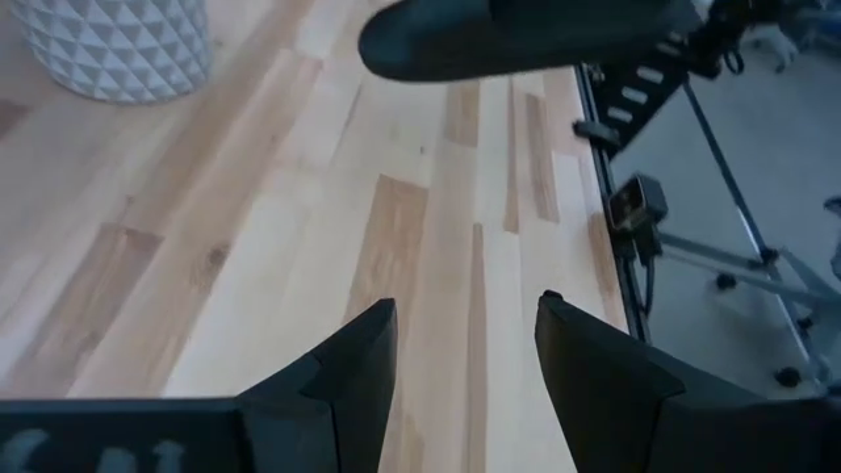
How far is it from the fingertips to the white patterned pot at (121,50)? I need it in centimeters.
35.2 cm

